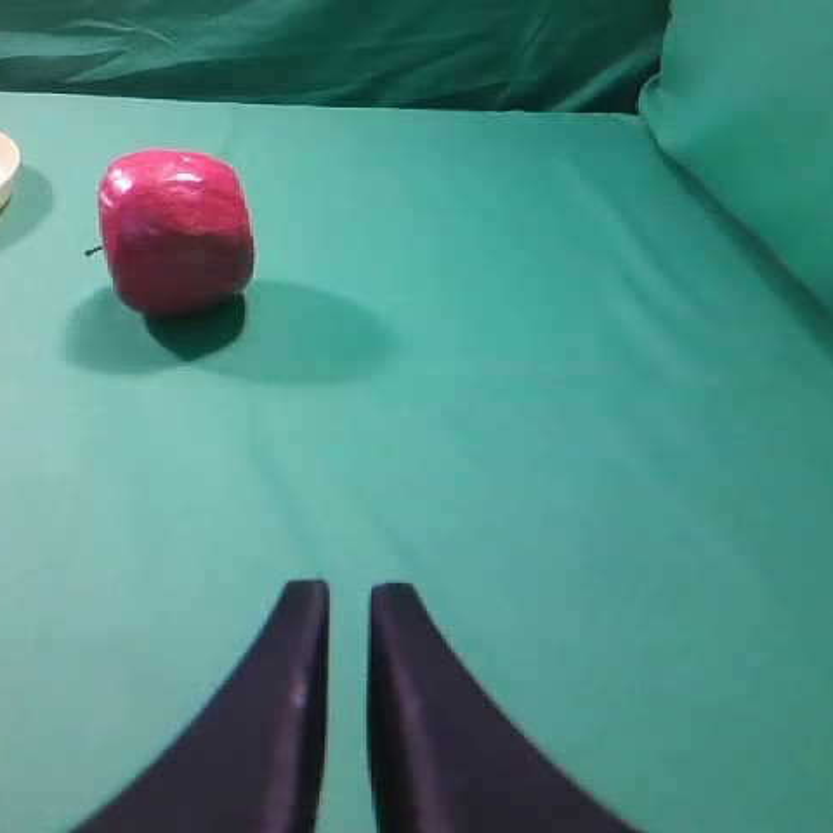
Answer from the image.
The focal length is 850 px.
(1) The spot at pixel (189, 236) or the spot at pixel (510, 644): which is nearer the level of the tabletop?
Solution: the spot at pixel (510, 644)
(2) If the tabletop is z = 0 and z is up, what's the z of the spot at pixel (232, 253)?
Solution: approximately 0.049m
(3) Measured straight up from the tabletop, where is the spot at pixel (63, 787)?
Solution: approximately 0.000m
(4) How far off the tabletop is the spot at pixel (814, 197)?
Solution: approximately 0.064m
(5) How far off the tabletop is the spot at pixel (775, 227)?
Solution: approximately 0.037m
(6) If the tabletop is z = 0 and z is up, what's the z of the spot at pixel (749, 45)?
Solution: approximately 0.105m
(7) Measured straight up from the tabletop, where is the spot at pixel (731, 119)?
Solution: approximately 0.068m
